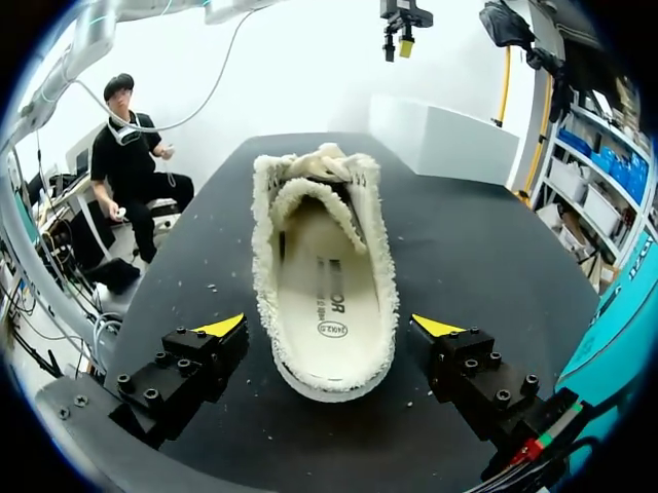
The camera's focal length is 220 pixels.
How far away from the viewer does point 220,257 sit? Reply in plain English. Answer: In this image, the depth of point 220,257 is roughly 8.0 inches.
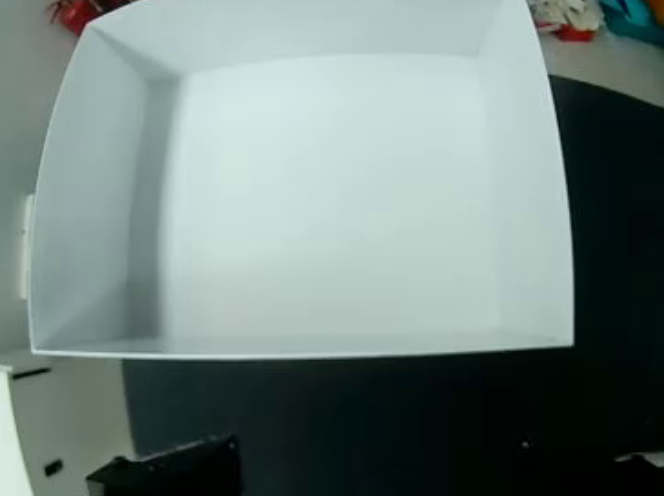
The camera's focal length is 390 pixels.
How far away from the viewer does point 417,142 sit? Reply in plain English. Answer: In this image, the depth of point 417,142 is roughly 13.9 inches.
